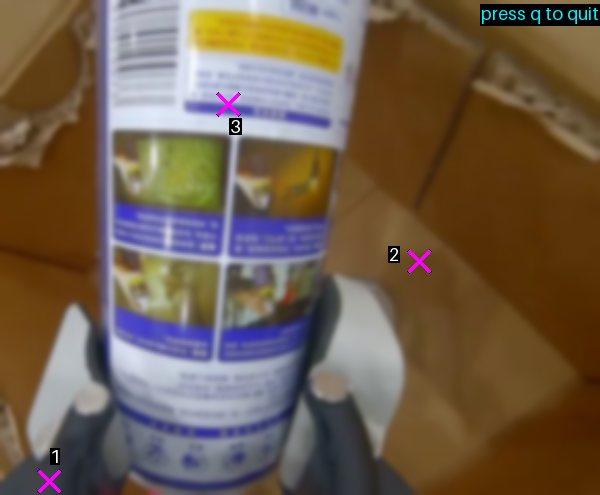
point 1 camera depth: 57 mm.
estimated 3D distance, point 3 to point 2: 229 mm.
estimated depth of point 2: 279 mm.
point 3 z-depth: 73 mm.
